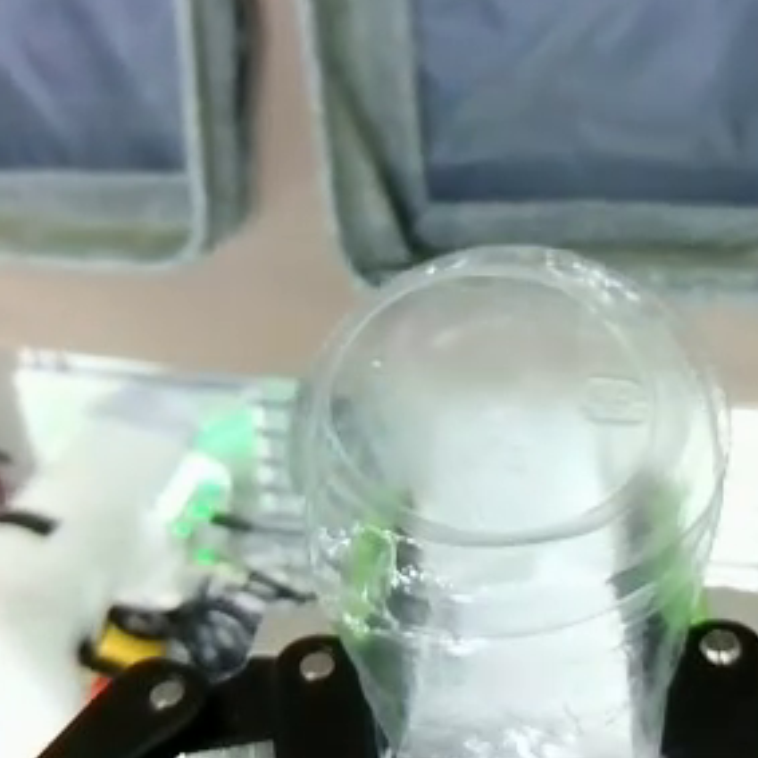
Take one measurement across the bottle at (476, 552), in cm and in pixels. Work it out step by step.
Physical size ≈ 4.4 cm
Edge pixels: (311, 525), (699, 590)
Apparent size = √((699 - 311)² + (590 - 525)²) = 393 px
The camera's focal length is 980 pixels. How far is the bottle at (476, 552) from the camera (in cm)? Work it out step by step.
Depth = focal length × physical size / apparent size = 980 × 4.4 / 393 = 11.0 cm
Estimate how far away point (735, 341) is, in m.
0.57
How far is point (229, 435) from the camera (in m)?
0.83
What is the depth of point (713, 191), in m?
0.53
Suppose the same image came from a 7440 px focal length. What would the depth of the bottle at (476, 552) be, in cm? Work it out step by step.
Depth = focal length × physical size / apparent size = 7440 × 4.4 / 393 = 83.3 cm
